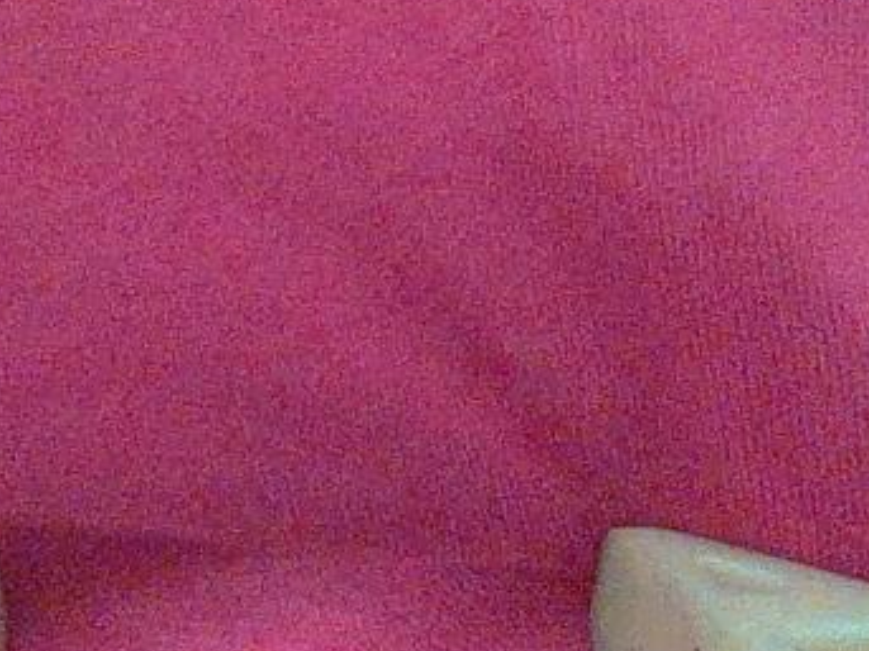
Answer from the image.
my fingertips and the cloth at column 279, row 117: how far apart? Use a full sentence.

The Euclidean distance from the gripper fingertips to the cloth at column 279, row 117 is 0.044 m.

